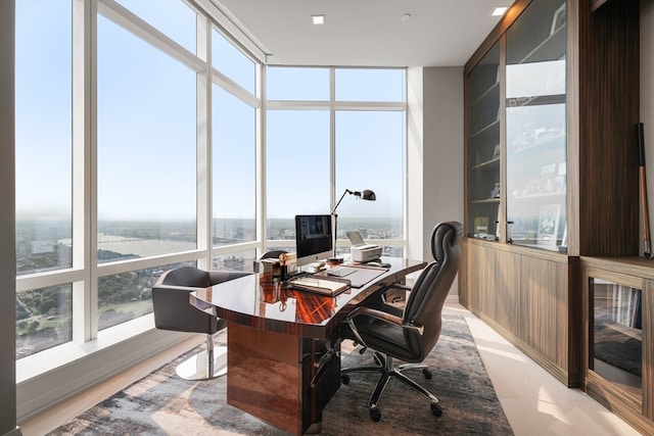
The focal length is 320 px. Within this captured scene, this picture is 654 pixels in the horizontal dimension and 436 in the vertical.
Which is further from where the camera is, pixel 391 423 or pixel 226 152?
pixel 226 152

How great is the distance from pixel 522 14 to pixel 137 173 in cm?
385

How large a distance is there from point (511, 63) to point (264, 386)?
3.60 meters

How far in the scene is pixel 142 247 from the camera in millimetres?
2908

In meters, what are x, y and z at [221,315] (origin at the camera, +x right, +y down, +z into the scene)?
(-0.50, 0.46, 1.51)

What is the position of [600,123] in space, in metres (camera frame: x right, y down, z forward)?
(1.92, -0.67, 2.25)

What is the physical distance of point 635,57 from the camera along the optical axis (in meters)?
2.25

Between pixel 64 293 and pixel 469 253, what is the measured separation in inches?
160

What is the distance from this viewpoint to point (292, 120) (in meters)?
4.71

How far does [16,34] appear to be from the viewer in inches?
81.0

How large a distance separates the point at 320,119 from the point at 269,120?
750mm

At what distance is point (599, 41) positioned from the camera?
225 centimetres

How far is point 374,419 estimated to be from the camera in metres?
1.86

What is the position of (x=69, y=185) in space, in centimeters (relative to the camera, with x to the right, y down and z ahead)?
(-189, -24, 235)

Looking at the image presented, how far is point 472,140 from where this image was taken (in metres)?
4.14

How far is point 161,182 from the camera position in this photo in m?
3.13

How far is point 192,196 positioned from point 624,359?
3.79 meters

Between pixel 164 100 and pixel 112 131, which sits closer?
pixel 112 131

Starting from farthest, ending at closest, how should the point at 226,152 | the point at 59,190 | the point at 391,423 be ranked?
the point at 226,152, the point at 59,190, the point at 391,423

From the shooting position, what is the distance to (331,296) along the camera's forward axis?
5.72 feet

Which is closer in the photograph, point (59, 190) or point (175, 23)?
point (59, 190)

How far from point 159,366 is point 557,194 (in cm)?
344

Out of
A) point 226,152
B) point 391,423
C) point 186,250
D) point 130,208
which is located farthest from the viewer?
point 226,152
